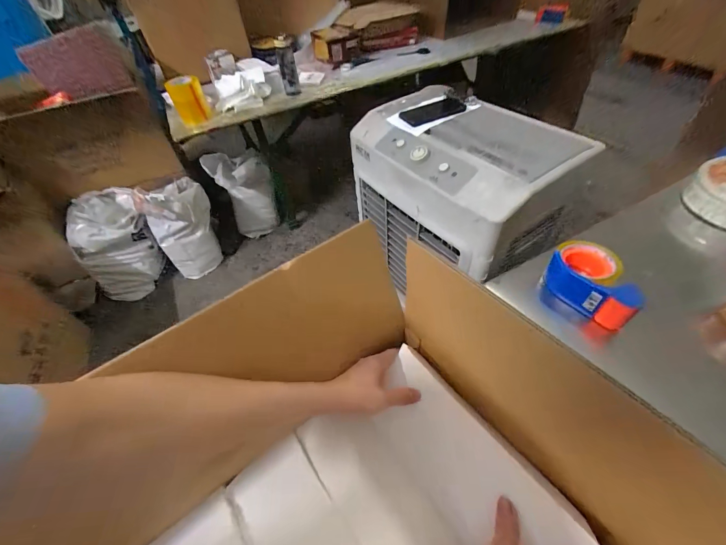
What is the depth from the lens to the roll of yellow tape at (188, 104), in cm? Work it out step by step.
Opposite edges: (177, 76), (200, 124)
Actual span across the line of sight ≈ 21.9 cm
Span in the image = √((200 − 177)² + (124 − 76)²) = 53 px
Focal length ≈ 310 px
Depth = focal length × actual span / span in the image = 310 × 21.9 / 53 = 128.1 cm
